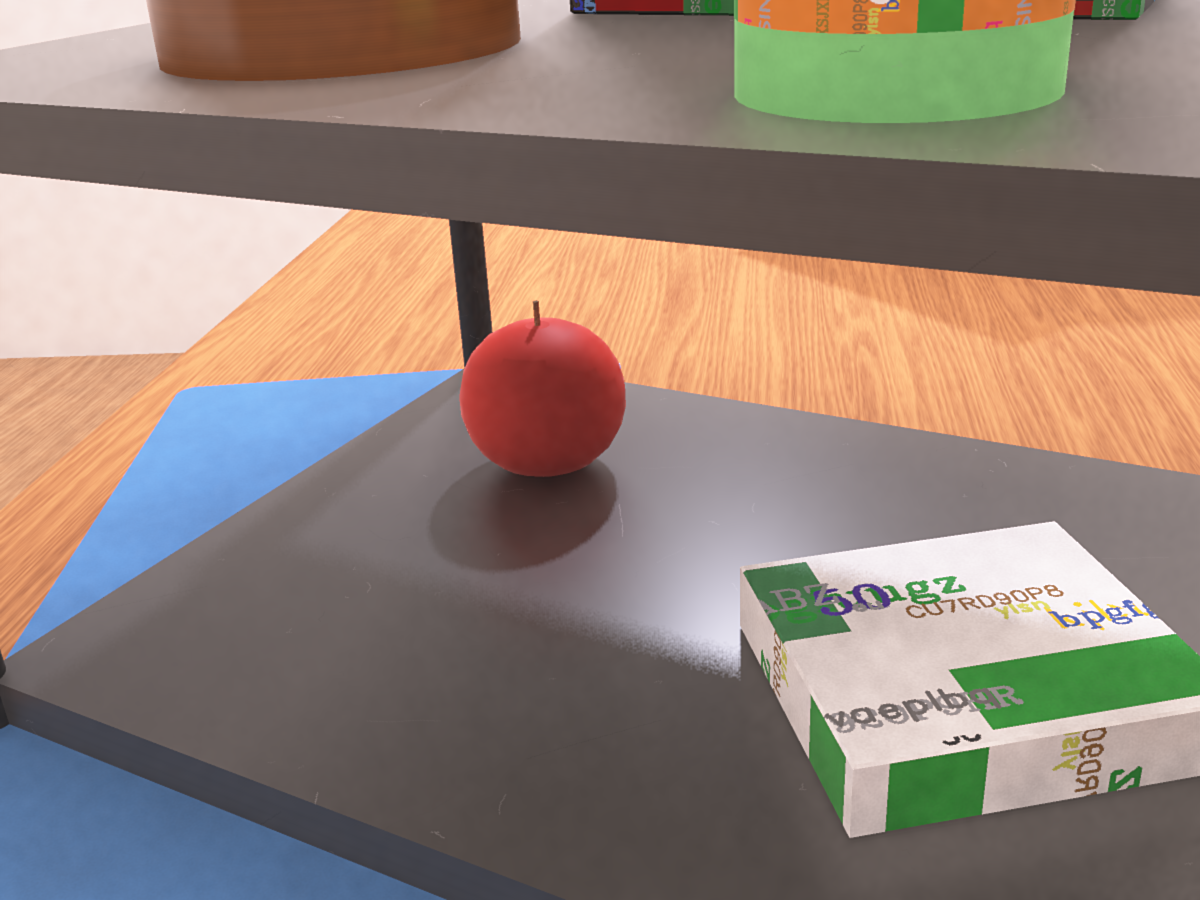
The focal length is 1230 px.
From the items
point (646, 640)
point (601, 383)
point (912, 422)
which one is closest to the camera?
point (646, 640)

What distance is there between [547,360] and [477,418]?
38mm

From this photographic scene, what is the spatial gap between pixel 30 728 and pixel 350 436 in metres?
0.232

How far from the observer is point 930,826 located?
1.065 ft

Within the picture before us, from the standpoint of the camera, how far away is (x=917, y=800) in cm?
32.0

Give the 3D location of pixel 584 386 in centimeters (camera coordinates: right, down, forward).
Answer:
(-0.6, -2.5, 48.4)

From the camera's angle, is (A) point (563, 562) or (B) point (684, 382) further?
(B) point (684, 382)

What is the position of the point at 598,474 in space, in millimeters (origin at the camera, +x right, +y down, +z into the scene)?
(-1, 10, 517)

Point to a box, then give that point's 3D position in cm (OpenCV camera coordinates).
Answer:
(971,675), at (10.3, 6.3, 34.2)

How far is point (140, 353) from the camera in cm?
285.6

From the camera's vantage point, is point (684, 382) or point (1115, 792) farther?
point (684, 382)

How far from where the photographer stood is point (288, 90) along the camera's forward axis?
28.1cm

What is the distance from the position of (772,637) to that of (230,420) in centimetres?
36.1

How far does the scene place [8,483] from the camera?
227.6cm

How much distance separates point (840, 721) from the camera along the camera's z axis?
1.074ft

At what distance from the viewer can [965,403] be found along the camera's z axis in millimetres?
610

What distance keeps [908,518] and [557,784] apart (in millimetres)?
192

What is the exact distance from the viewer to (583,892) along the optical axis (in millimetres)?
310
